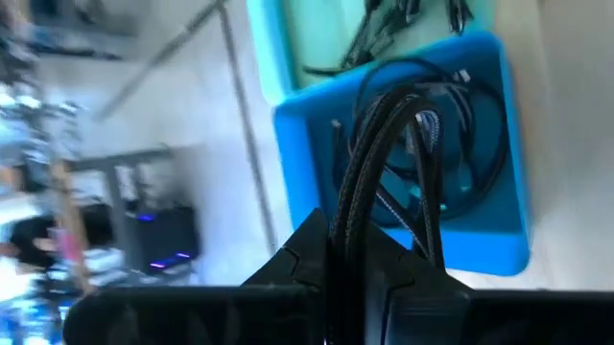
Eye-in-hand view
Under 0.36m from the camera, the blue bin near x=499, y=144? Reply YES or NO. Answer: YES
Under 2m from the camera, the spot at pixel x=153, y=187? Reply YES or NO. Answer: NO
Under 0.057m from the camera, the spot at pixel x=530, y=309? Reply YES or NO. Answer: YES
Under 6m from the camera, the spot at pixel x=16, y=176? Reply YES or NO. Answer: YES
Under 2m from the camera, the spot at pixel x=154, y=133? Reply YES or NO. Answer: NO
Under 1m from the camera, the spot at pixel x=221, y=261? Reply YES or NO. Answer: NO
